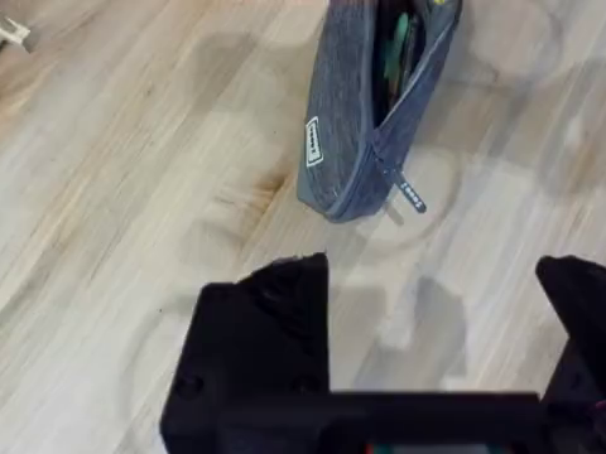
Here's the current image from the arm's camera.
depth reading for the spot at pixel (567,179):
421 millimeters
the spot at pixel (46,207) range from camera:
400 millimeters
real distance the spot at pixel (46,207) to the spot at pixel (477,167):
381 millimeters
